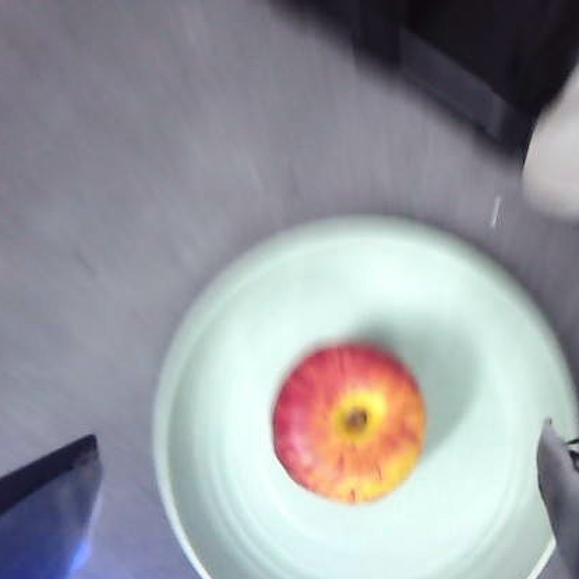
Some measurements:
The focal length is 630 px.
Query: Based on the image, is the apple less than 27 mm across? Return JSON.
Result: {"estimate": false}
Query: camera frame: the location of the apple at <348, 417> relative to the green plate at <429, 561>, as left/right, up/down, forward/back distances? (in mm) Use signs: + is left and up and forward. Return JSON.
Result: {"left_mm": 41, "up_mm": 76, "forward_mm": -48}
